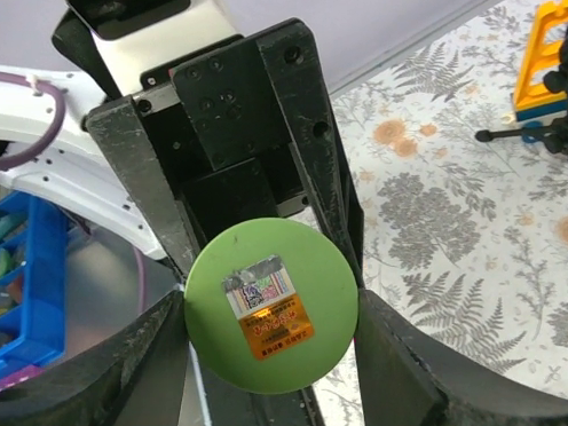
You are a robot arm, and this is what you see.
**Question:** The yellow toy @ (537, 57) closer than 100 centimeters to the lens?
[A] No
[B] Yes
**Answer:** B

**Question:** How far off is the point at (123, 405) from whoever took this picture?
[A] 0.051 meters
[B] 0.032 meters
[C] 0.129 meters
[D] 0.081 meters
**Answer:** D

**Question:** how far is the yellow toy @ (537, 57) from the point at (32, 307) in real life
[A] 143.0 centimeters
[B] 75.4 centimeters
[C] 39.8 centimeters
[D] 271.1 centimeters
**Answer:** B

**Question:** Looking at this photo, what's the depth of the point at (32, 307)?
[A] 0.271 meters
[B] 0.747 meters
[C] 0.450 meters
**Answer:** B

